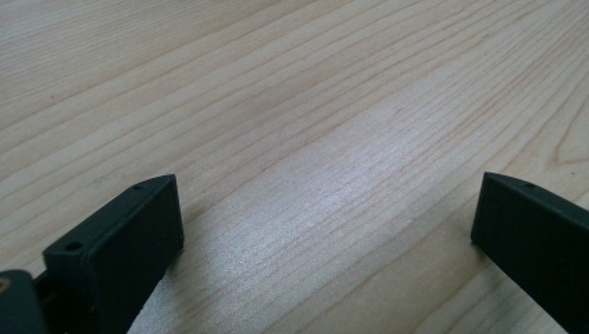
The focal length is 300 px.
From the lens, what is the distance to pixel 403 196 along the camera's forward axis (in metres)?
0.123

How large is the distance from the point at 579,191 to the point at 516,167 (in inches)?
0.99

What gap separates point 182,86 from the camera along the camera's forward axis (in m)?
0.148

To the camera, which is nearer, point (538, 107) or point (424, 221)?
point (424, 221)

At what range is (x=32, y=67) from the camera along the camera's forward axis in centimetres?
15.3

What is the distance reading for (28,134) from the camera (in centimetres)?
13.5

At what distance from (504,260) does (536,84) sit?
0.383 feet

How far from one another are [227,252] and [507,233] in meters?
0.089

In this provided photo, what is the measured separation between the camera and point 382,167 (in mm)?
129

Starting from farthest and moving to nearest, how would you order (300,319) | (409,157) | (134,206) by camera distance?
(409,157) > (300,319) > (134,206)

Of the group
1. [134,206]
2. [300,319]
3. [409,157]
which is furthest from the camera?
[409,157]

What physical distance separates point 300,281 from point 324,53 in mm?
116

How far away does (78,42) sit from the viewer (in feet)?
0.540

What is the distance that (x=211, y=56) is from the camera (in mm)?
158

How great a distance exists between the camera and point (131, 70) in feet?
0.502

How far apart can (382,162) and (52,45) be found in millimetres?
184

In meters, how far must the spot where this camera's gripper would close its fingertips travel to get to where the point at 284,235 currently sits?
0.023

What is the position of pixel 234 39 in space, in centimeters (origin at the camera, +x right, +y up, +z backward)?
(-3.4, 7.1, -16.7)

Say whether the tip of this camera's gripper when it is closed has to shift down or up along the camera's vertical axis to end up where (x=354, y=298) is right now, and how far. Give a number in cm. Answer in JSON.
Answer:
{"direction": "down", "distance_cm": 3.8}

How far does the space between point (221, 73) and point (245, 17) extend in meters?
0.046

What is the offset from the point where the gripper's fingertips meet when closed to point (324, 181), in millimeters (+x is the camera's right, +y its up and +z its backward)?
(3, 2, -12)

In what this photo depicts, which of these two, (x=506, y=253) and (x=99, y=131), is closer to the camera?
(x=506, y=253)

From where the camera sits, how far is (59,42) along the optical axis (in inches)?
6.46

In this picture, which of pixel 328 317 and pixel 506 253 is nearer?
pixel 506 253

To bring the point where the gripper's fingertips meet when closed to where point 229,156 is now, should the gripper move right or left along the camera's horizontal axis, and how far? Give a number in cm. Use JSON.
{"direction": "left", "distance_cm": 3.7}

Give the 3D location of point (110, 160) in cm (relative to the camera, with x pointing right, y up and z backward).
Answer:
(-7.9, 0.3, -12.9)

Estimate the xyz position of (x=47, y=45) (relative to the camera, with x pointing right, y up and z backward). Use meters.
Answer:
(-0.134, 0.066, -0.162)
